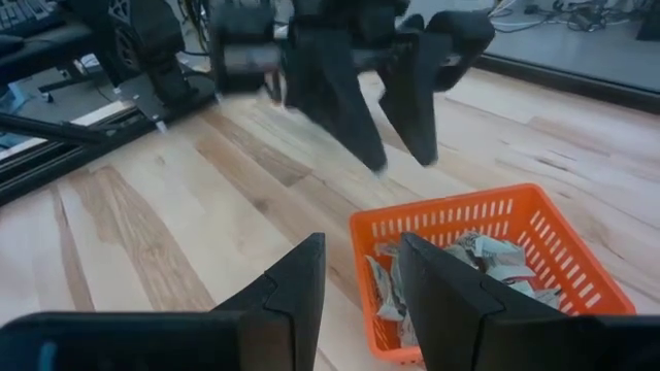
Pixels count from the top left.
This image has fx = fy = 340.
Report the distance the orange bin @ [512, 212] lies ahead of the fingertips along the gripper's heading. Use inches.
6
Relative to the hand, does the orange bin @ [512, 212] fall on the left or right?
right
